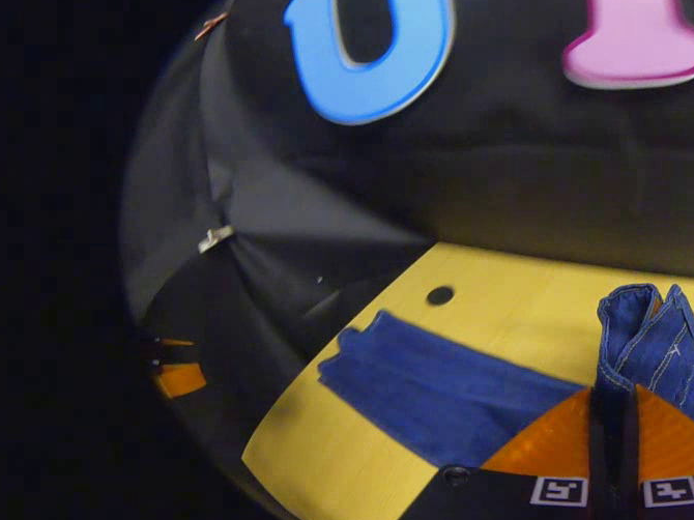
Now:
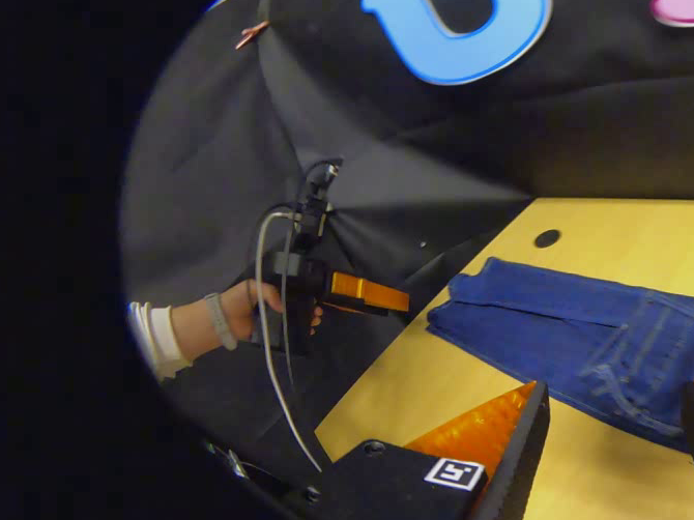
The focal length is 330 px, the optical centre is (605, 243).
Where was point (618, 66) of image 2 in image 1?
[518, 124]
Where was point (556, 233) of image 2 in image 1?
[450, 290]
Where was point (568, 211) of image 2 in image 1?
[464, 265]
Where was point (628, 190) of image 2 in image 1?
[525, 249]
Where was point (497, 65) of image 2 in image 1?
[388, 109]
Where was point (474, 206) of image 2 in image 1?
[372, 246]
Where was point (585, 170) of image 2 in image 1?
[481, 226]
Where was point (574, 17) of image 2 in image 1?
[475, 59]
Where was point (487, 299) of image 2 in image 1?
[374, 360]
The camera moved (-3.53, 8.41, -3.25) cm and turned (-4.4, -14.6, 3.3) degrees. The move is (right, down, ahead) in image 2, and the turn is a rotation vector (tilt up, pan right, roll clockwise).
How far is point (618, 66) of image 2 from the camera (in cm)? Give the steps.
Match in image 1: (518, 124)
Lens distortion: too large to triangulate
Depth ≈ 36.2 cm
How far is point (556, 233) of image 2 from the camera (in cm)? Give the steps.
Match in image 1: (450, 290)
Lens distortion: too large to triangulate
Depth ≈ 63.4 cm
